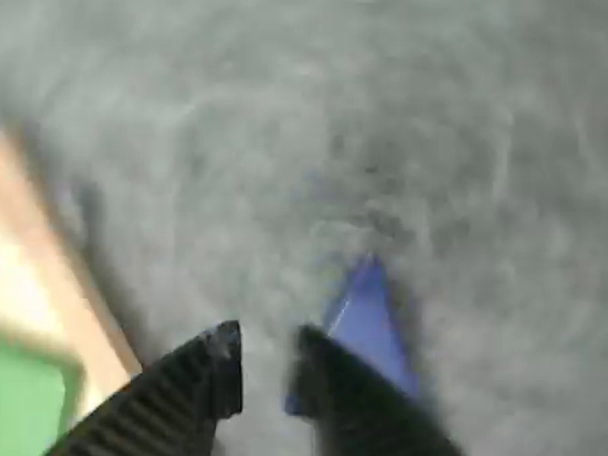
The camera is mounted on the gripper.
What's the spatial distance between the surface at (512, 260) and the surface at (271, 87)? Answer in centimetres. The distance is about 7 centimetres.
Quick one: depth of the surface at (512, 260)? Answer in centimetres. 15 centimetres, roughly.
Does the surface at (280, 428) sit beyond the 10 centimetres mark from the camera? Yes or no? Yes.
The surface at (394, 258) to the surface at (222, 14), how far? Answer in centimetres. That's roughly 7 centimetres.
What's the distance between the surface at (300, 191) and the surface at (86, 34)? Answer in centimetres. Around 7 centimetres, point to point.
